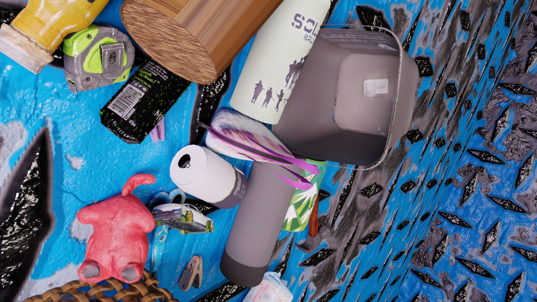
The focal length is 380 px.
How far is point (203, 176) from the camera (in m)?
0.51
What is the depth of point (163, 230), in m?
0.54
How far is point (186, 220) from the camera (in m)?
0.52
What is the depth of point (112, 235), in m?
0.42
